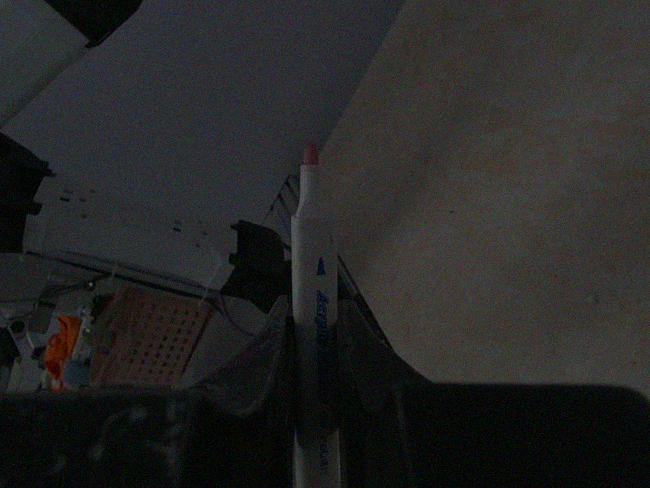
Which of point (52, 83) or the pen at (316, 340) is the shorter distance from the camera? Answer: The pen at (316, 340)
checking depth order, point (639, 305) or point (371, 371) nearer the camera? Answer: Point (371, 371)
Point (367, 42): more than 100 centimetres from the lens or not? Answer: No
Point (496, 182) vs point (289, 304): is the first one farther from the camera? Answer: Yes
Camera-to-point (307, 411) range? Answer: 11.7 centimetres
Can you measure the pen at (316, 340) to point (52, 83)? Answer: 69.8 centimetres
